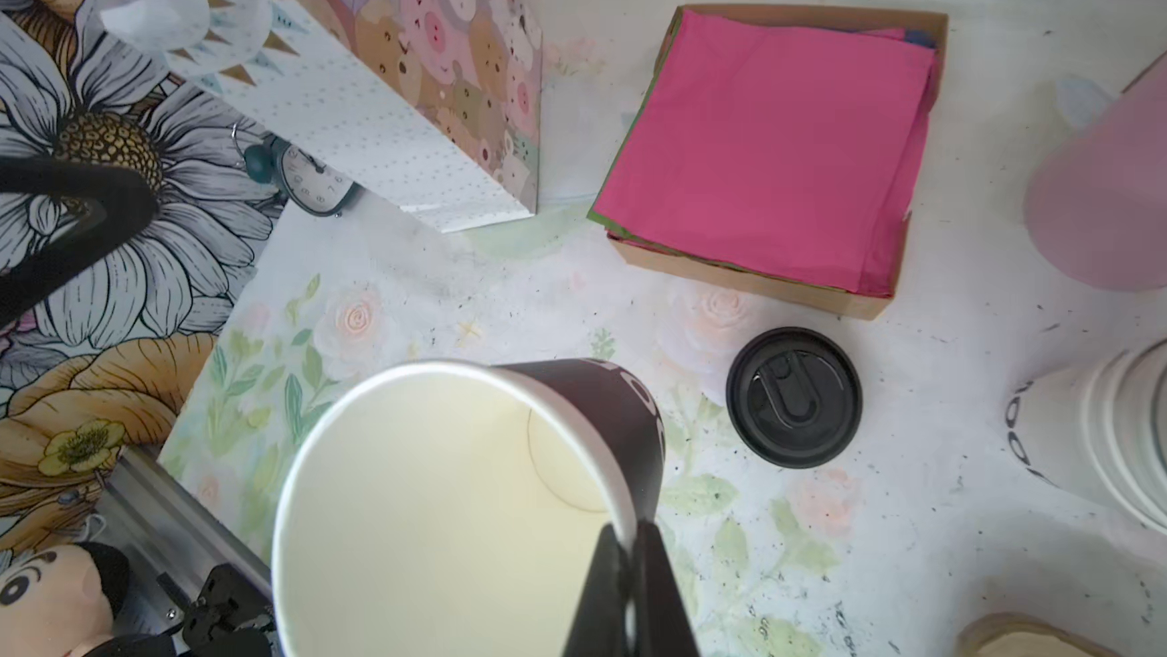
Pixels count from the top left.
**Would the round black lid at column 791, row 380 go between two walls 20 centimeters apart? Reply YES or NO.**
YES

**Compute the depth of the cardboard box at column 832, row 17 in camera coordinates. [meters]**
0.36 meters

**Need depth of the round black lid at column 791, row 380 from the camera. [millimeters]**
311 millimeters

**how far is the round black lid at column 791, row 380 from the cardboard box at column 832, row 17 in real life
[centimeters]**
27 centimeters

